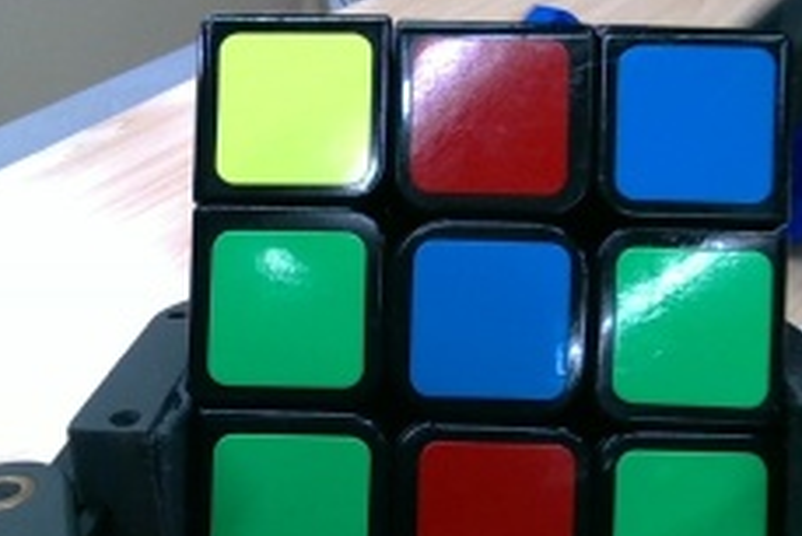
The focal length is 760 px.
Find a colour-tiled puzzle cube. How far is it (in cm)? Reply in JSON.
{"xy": [488, 380], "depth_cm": 8.0}
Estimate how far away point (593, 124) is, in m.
0.078
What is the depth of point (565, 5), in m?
0.509
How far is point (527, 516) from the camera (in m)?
0.079
